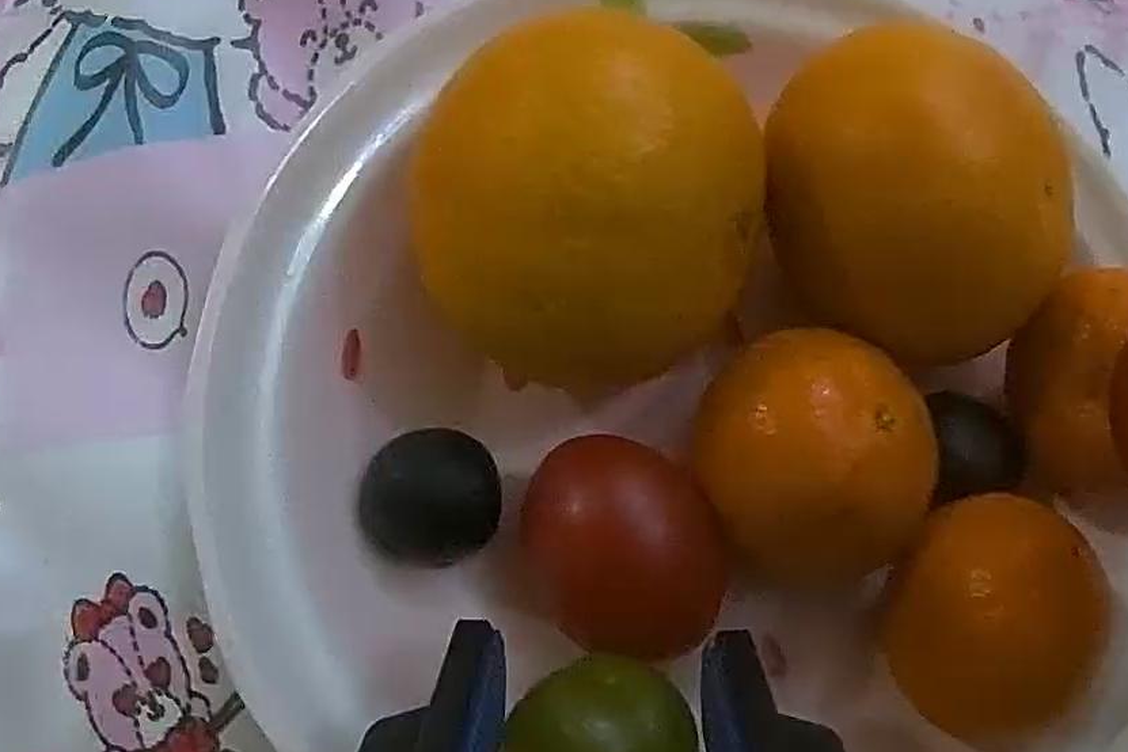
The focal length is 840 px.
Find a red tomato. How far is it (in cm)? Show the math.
Location: (627, 558)
Opposite edges: (520, 530), (727, 563)
Size in pixels = sqrt((727 - 520)^2 + (563 - 530)^2) = 210 px
Actual size ≈ 3.3 cm
Depth = focal length * actual size / size in pixels = 840 * 3.3 / 210 = 13.2 cm
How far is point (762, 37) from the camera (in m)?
0.158
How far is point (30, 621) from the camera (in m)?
0.124
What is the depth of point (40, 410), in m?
0.133
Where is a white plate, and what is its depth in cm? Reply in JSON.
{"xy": [333, 633], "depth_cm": 12.6}
